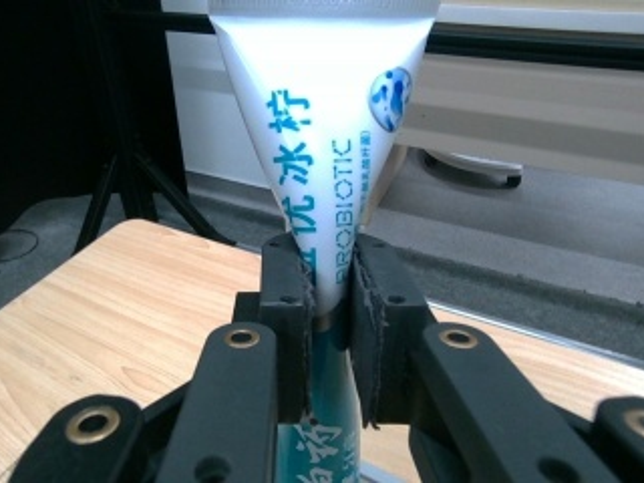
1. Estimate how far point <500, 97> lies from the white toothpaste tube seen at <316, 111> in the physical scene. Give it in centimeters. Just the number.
126.5
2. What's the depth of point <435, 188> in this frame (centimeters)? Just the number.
178.6
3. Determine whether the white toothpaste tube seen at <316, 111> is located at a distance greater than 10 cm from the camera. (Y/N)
N.
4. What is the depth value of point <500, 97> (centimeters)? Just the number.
119.8
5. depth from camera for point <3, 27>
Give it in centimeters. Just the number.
108.9
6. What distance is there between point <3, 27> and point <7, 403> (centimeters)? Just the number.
119.8
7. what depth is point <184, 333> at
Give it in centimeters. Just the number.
39.0
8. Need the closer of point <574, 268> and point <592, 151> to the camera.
point <592, 151>
